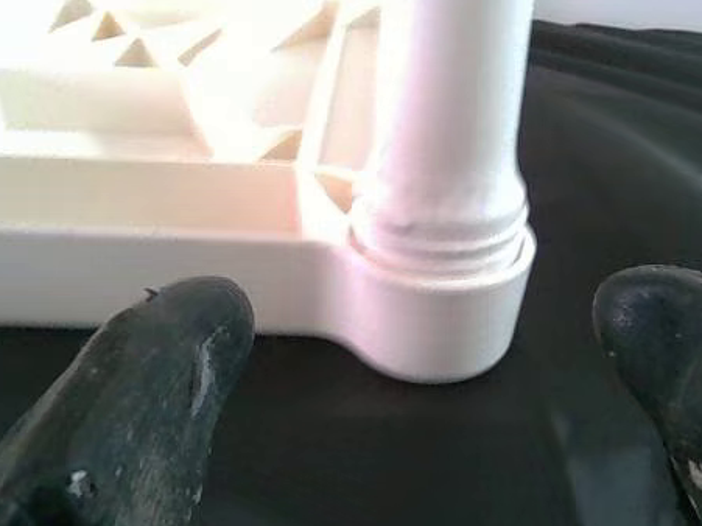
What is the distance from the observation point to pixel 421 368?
7.05 inches

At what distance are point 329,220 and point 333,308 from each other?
0.088ft

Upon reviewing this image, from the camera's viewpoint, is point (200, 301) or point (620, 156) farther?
point (620, 156)

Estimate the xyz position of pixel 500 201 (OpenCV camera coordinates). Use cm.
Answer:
(4.0, -1.6, 16.6)

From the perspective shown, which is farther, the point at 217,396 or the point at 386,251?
the point at 386,251

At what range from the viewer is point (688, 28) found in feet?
2.008

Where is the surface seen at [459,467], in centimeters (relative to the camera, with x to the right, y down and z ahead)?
(2.7, 5.1, 15.8)

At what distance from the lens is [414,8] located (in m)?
0.146

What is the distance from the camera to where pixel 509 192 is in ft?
0.550

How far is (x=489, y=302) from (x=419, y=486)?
0.171 ft

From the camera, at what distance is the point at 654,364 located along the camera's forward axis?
0.085 m

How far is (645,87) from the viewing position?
46.7 centimetres

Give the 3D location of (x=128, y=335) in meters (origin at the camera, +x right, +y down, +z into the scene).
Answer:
(-0.026, 0.008, 0.074)

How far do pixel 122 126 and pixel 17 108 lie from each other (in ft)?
0.179

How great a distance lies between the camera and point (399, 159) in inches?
6.50

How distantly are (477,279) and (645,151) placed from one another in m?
0.227

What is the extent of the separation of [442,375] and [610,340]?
3.50 inches

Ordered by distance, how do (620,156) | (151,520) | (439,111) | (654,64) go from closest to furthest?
(151,520) < (439,111) < (620,156) < (654,64)

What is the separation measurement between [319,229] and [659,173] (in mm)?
214

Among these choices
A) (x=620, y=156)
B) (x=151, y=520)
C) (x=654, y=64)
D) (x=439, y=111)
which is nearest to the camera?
(x=151, y=520)

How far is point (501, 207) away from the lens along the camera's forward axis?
0.545ft

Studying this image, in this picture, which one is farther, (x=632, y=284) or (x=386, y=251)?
(x=386, y=251)

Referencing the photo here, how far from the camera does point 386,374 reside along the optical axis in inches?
7.28
